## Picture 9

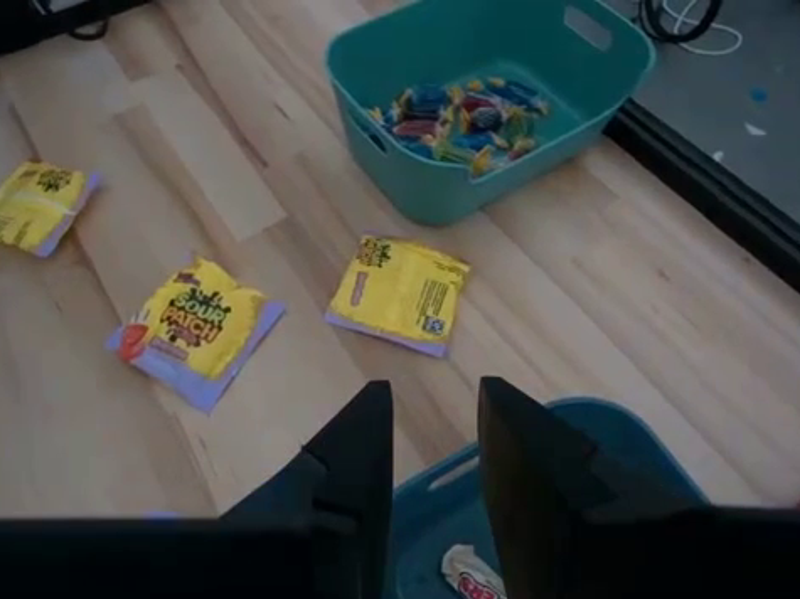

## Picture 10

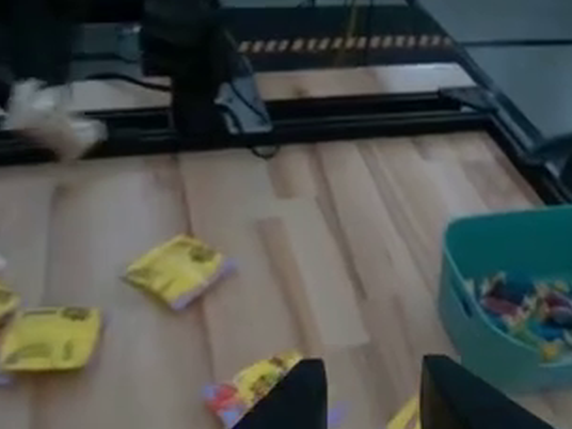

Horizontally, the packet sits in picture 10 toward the left.
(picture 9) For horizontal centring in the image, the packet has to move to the right.
